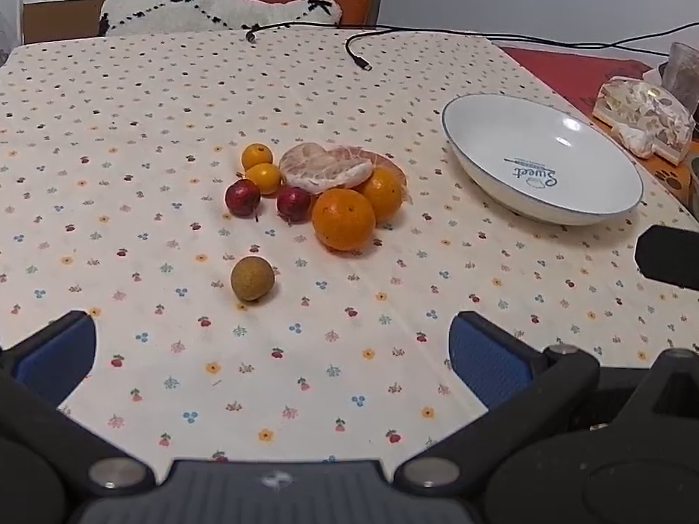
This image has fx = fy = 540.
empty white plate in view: yes
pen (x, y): no pen visible
